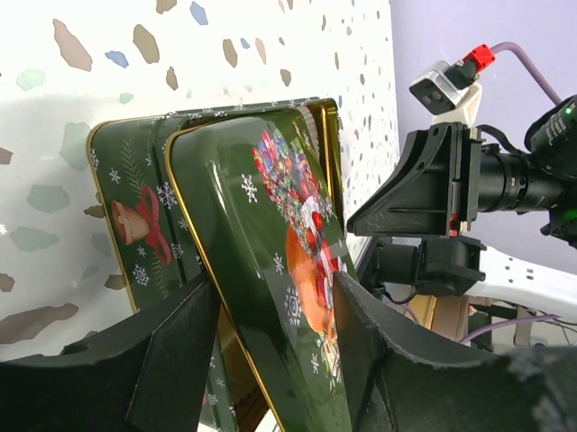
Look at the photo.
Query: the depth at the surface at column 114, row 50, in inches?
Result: Approx. 6.5 inches
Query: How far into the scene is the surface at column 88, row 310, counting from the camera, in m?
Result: Approx. 0.160 meters
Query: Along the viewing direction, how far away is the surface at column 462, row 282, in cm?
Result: Approx. 47.6 centimeters
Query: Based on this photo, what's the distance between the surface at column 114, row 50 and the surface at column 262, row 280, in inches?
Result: Approx. 5.1 inches
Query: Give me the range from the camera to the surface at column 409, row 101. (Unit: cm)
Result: Approx. 69.9 centimeters
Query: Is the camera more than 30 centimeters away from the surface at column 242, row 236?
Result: No
